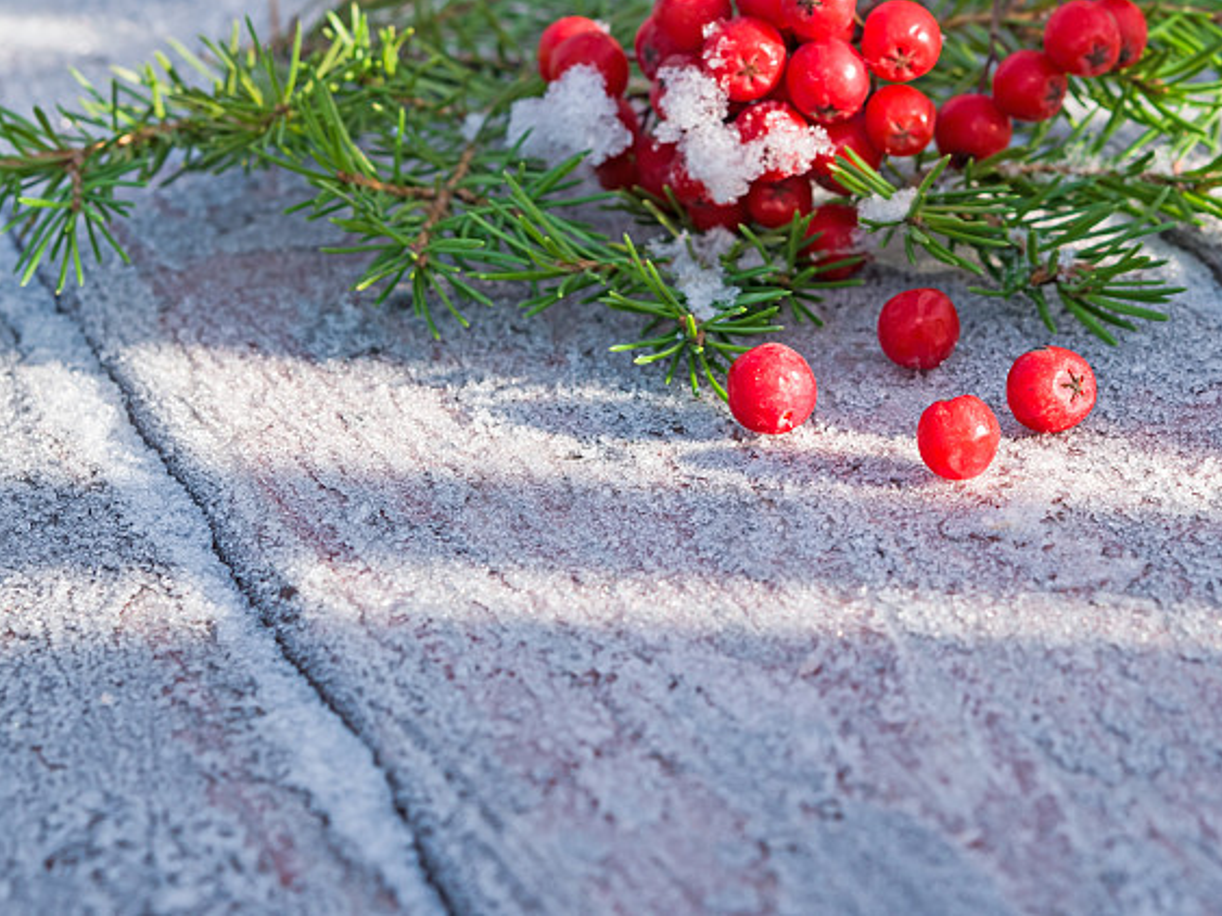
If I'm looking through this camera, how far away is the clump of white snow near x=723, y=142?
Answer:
Maybe 22.3 centimeters.
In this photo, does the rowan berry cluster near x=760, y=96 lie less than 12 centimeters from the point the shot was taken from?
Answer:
No.
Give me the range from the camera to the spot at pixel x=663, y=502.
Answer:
Looks like 21.2 centimeters.
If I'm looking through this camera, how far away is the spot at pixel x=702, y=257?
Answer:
About 23.2 centimeters from the camera.
